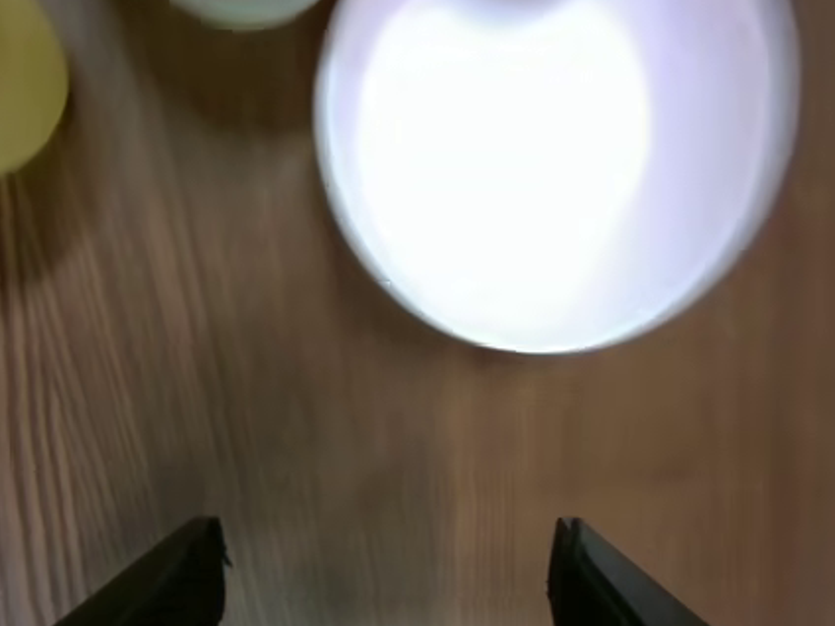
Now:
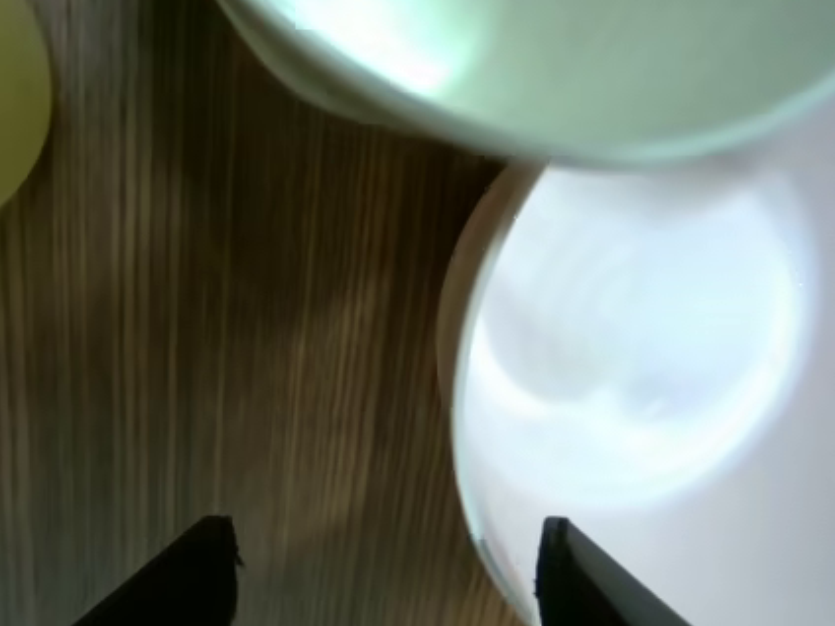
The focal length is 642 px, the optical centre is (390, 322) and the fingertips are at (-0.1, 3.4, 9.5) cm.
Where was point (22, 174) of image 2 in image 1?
[58, 114]
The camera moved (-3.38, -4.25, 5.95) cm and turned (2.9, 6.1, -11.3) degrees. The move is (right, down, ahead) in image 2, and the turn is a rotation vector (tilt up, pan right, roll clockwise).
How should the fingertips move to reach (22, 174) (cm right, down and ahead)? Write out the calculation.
Match in image 1: (58, 114)
Lens distortion: small
With the camera's turn undone = (58, 114) rotated by (-2.9, -6.1, 11.3) degrees = (21, 68)
Disparity in y = 68 - 174 = -106 px
Pixels from centre = 68 - 322 = -254 px
Depth = (focal length × move down - pixels from centre × move ahead) / disparity = (642 × (-4.25) - (-254) × 5.95) / (-106) = (-2728.5 - (-1511.3)) / (-106) = -1217.2 / (-106) = 11.5 cm
Right of the camera = (x - centre x) × depth / focal length = (22 - 390) × 11.5 / 642 = -6.6 cm
Down from the camera = (y - centre y) × depth / focal length = (174 - 322) × 11.5 / 642 = -2.7 cm
From the fingertips = (right, down, depth) - fingertips = (-6.6, -2.7, 11.5) - (-0.1, 3.4, 9.5) = (-6.5, -6.1, 2.0) cm
Is that point where the fingertips would close? no
